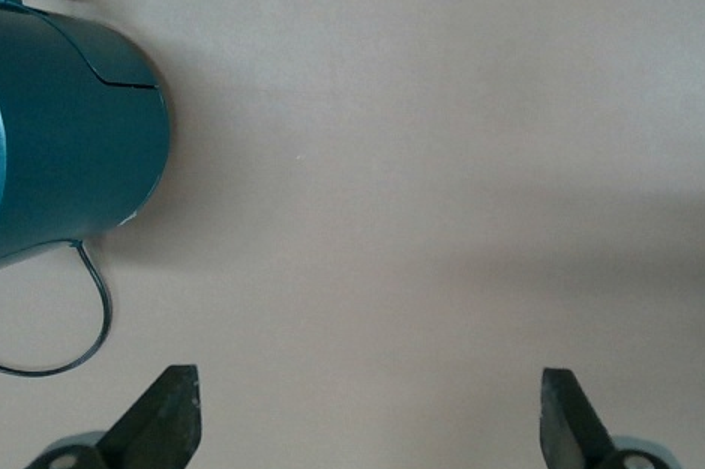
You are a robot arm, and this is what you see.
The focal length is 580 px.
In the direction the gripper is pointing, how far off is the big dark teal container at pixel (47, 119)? The approach depth from the fingertips to the big dark teal container is about 26.1 cm.
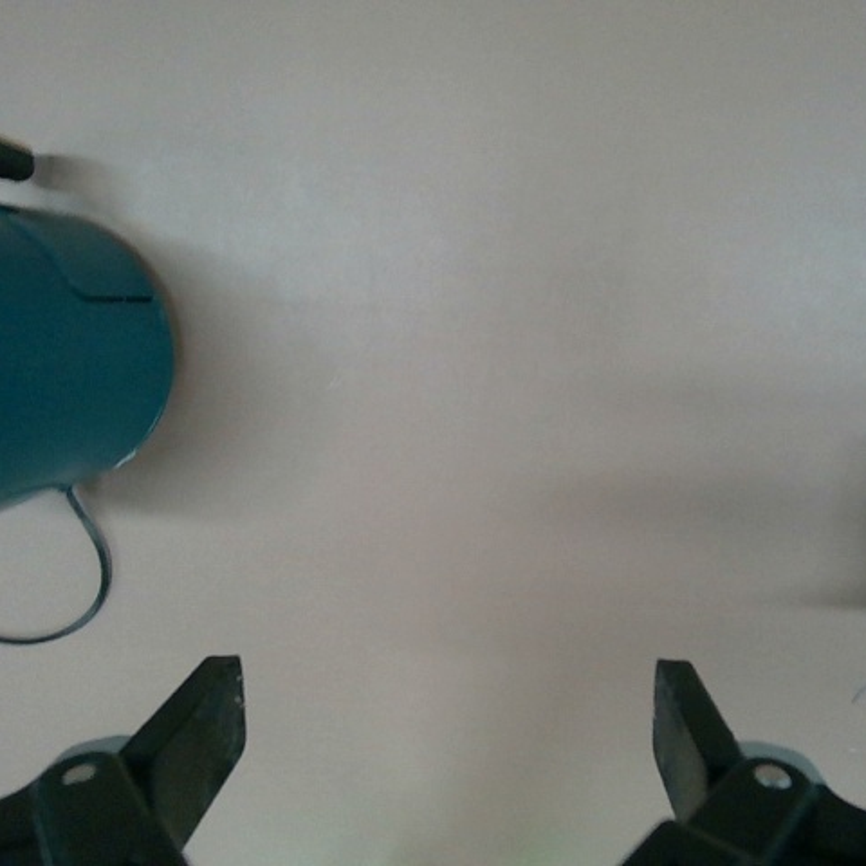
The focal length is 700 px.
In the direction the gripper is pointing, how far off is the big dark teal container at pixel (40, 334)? The approach depth from the fingertips to the big dark teal container is about 28.1 cm.
